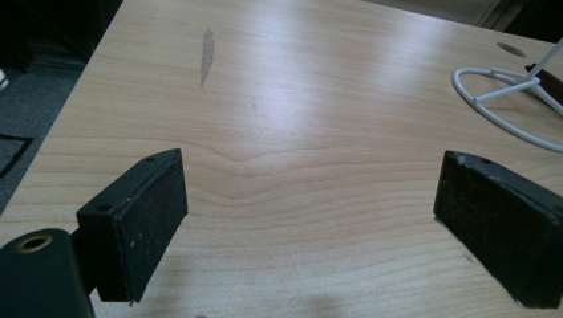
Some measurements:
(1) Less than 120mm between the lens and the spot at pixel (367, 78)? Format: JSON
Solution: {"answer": false}
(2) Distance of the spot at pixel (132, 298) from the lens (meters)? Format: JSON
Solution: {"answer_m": 0.065}
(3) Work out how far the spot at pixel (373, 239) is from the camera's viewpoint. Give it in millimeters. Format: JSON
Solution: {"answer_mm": 142}
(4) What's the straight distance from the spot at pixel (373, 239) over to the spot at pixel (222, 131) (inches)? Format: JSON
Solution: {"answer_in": 4.0}
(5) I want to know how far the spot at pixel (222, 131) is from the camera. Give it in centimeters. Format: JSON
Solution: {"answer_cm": 16.9}
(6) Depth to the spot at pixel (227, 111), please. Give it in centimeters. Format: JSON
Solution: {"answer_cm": 18.2}
